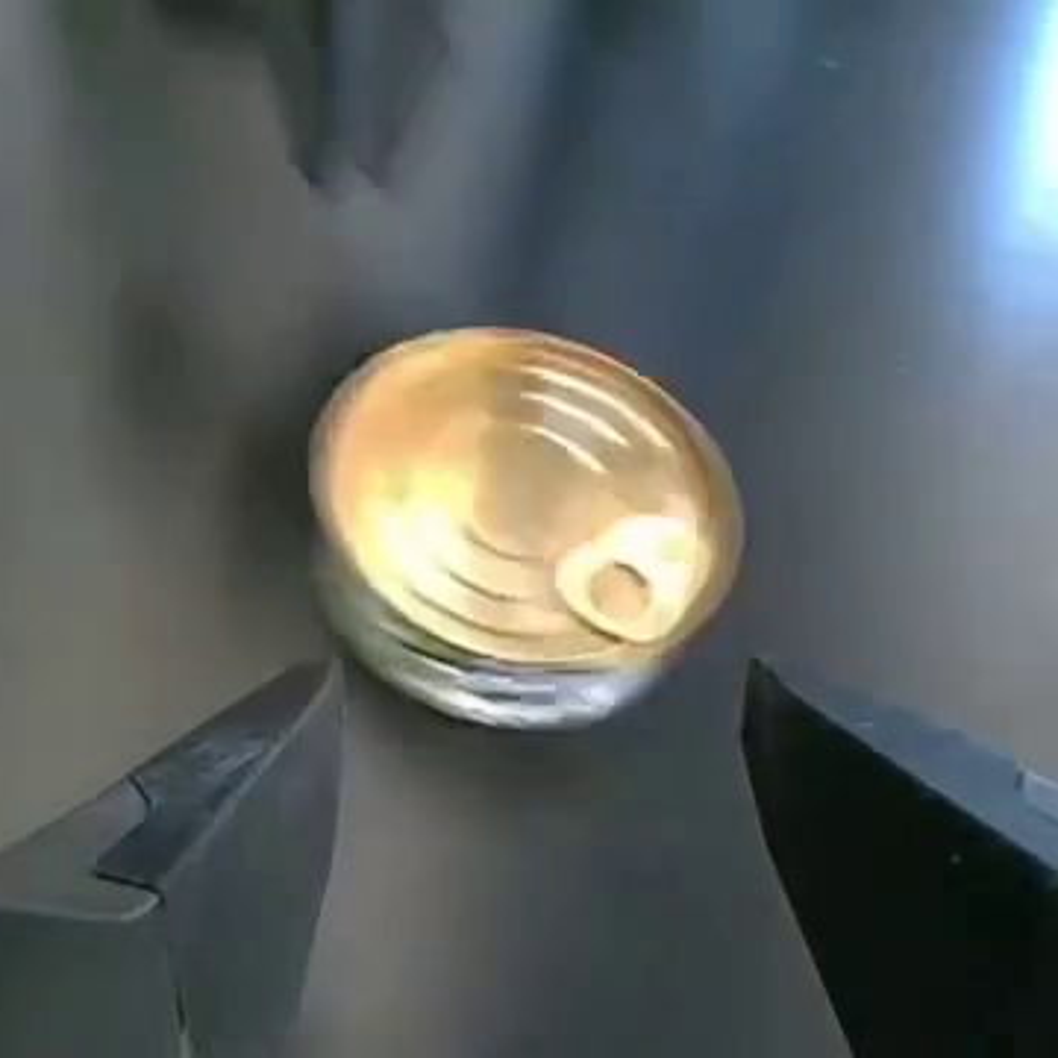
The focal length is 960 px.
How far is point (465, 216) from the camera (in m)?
0.302
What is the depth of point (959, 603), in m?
0.239
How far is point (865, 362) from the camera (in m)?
0.289
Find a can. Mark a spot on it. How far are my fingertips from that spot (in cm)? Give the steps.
Where the fingertips would meet: pixel (558, 692), depth ≈ 10.9 cm
Can: pixel (521, 527), depth ≈ 19.2 cm
Forward = object depth − fingertip depth = 19.2 − 10.9 = 8.3 cm
Right of the fingertips ≈ 0.1 cm
Down from the fingertips ≈ -1.9 cm
Total distance = √(forward² + right² + down²) = √(8.3² + 0.1² + (-1.9)²) = 8.5 cm
